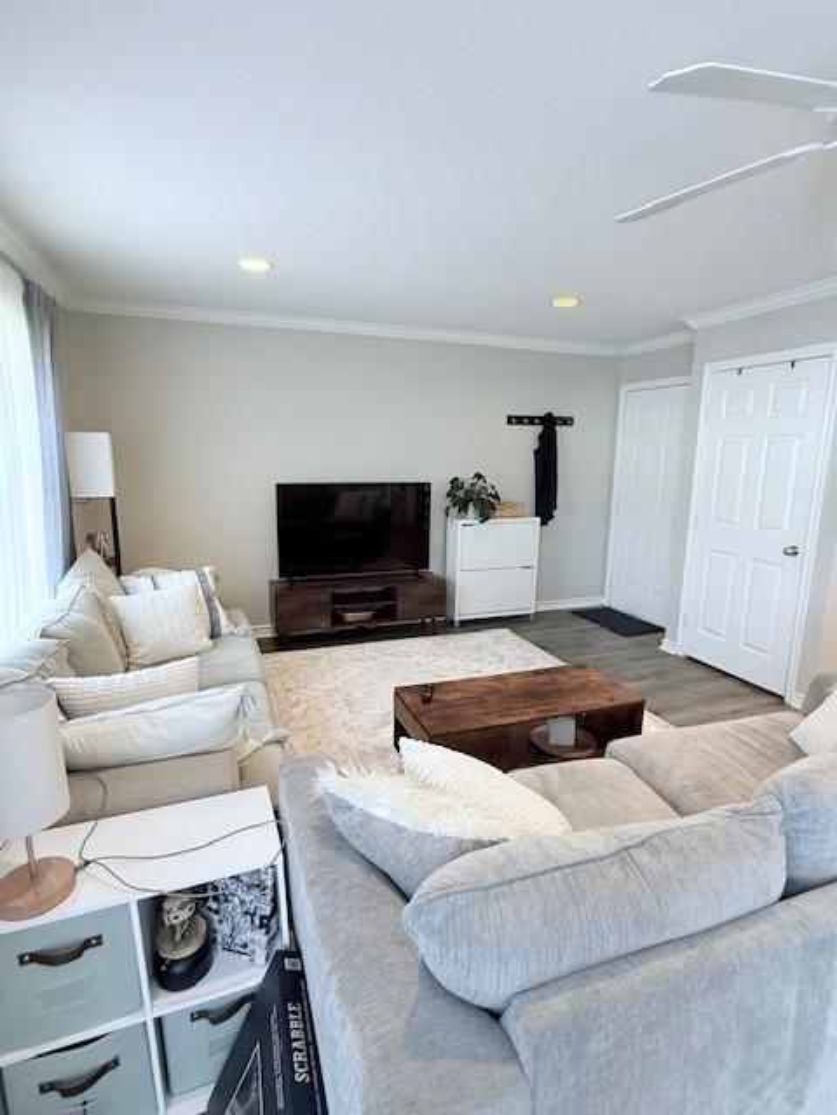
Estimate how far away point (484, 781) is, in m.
1.29
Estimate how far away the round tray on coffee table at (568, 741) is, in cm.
239.3
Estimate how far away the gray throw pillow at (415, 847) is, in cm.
103.4
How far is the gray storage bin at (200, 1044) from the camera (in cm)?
125.1
